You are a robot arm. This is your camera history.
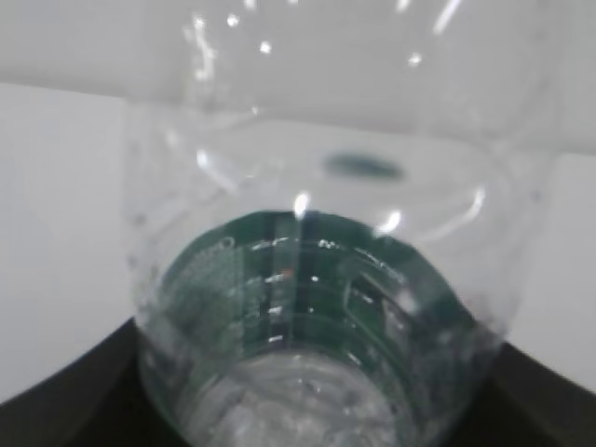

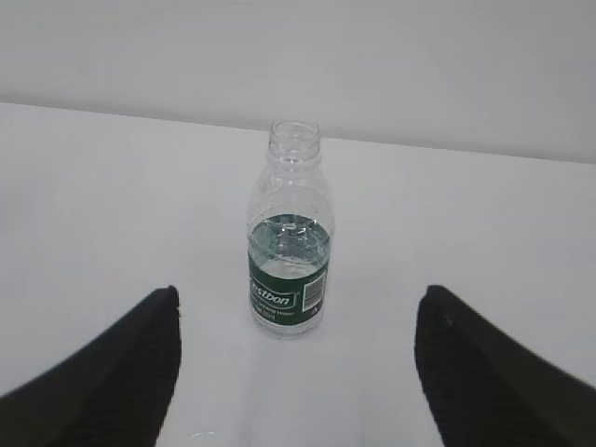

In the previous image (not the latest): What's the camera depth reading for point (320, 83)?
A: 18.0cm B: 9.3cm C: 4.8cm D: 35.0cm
D
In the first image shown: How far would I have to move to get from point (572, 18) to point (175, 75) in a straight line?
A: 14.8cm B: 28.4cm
B
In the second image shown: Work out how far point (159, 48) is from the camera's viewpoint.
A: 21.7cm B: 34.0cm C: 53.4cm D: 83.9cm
C
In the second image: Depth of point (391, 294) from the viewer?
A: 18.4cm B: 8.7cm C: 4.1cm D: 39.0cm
D
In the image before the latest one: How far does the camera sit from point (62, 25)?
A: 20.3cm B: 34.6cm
B
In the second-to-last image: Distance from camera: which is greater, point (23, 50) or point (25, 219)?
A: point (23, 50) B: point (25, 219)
A
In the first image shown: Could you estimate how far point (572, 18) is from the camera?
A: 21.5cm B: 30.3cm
B
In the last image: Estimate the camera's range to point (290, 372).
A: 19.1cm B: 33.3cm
B
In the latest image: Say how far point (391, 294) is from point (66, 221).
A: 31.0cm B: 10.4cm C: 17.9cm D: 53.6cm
A
